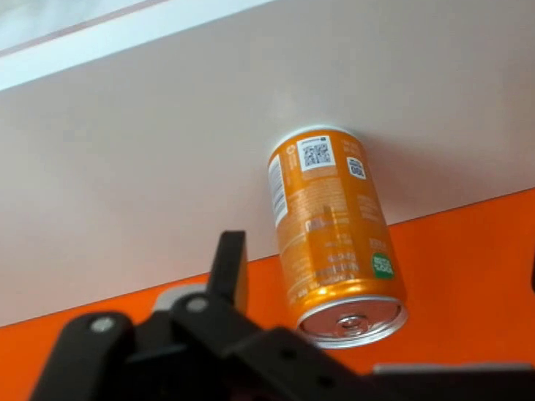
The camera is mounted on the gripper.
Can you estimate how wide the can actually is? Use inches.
~2.1 in
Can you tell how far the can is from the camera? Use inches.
~9.0 in
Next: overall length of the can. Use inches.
~4.5 in
